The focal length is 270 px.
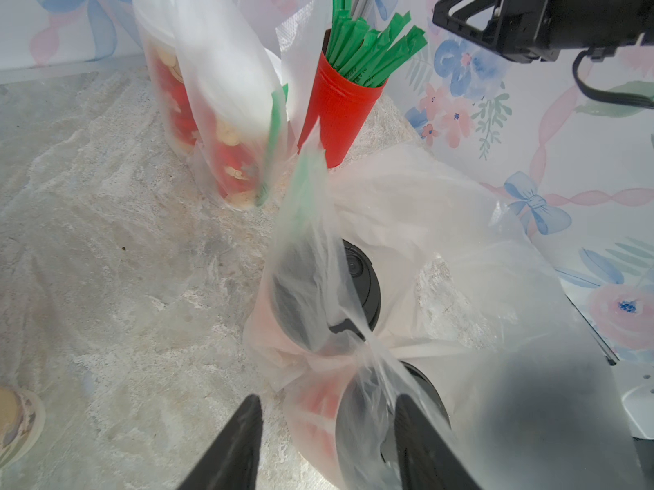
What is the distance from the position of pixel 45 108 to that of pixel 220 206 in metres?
0.235

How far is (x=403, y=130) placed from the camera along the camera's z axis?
605 millimetres

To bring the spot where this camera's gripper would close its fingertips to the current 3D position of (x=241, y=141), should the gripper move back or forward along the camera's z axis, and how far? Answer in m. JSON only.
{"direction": "forward", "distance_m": 0.175}

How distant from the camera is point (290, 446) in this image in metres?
0.308

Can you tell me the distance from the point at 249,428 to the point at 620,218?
67.3 cm

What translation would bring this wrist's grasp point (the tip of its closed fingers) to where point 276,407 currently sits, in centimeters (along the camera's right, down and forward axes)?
(-6.0, 12.5, 22.3)

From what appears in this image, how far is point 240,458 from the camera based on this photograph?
72 mm

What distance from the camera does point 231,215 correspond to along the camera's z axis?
0.388 metres

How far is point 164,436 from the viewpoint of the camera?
0.274 m

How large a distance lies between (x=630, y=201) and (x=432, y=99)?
404 millimetres

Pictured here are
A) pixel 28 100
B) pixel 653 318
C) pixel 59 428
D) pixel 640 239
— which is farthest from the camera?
pixel 653 318

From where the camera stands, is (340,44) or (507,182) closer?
(340,44)

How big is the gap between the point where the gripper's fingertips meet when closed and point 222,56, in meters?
0.261

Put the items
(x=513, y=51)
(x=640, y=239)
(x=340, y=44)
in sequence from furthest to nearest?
(x=640, y=239) > (x=340, y=44) > (x=513, y=51)

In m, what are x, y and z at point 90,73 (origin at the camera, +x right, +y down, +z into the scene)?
(-0.329, -0.223, 0.393)

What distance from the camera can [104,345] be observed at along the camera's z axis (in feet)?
0.935

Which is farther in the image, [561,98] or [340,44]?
[561,98]

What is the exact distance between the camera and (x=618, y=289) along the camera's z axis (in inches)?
20.34

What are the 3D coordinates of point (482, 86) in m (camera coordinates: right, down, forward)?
(0.311, -0.295, 0.545)

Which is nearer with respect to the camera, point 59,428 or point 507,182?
point 59,428

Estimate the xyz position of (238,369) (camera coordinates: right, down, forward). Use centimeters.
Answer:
(-10.2, 13.5, 31.9)

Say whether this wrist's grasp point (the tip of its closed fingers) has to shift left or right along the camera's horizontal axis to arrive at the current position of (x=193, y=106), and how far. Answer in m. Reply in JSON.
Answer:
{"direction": "left", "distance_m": 0.117}

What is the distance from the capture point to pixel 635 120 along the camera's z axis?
413 millimetres

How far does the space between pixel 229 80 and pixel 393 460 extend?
0.285 meters

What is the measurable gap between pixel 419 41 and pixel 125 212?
15.15 inches

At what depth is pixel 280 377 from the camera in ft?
1.064

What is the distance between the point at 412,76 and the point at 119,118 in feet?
1.923
